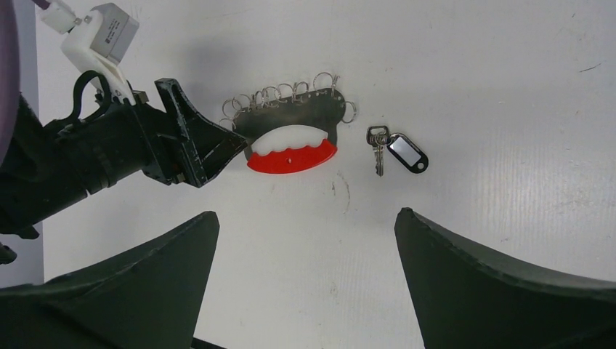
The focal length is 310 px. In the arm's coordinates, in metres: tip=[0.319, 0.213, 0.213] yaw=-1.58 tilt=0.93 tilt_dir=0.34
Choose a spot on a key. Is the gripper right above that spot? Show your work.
Key: at (377, 134)
Spot straight below the gripper: (387, 189)
Gap right in the image ≈ -0.011 m
Gap up in the image ≈ 0.056 m
Image right, in the arm's axes = (cos(yaw), sin(yaw)) = (cos(-1.58), sin(-1.58)) = (-0.009, -1.000)
Image up, in the arm's axes = (-sin(yaw), cos(yaw)) = (1.000, -0.009)
Move = gap right · image right + gap up · image up = -0.011 · (-0.009, -1.000) + 0.056 · (1.000, -0.009) = (0.056, 0.010) m
Goal = tip + move = (0.319, 0.213) + (0.056, 0.010) = (0.375, 0.223) m
Distance to move = √(0.056² + 0.010²) = 0.057 m
Lined up (within 0.02 m)? 0.057 ≥ 0.02, so no
